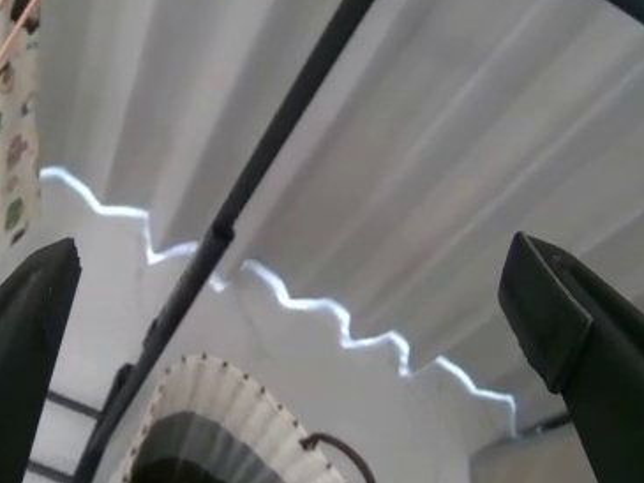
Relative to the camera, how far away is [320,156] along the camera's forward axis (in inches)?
47.68

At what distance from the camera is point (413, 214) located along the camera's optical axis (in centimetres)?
132.2

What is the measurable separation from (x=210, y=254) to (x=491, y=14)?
0.67 metres

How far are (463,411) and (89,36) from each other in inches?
52.68

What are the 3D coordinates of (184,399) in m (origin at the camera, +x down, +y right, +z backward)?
(0.248, -0.217, -0.869)

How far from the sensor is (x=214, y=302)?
141.4 centimetres

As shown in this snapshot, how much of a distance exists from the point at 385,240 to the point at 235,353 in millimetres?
449

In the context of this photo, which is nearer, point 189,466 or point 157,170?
point 189,466

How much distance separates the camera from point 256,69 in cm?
109.2

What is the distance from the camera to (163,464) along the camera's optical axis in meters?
0.97

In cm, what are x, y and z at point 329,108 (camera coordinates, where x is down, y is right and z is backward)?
(-25.7, 1.0, -112.6)

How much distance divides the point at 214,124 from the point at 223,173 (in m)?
0.14

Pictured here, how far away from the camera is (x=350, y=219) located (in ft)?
4.39

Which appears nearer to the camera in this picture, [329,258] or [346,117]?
[346,117]

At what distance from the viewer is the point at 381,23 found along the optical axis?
3.297 ft

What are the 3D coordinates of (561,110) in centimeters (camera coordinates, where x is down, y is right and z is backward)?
(-23.8, 43.1, -110.7)

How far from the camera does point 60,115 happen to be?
1.26 metres

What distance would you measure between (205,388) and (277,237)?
1.947ft

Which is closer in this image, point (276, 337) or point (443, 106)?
point (443, 106)

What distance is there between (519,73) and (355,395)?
2.762ft

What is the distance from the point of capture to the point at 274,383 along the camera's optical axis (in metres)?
1.37
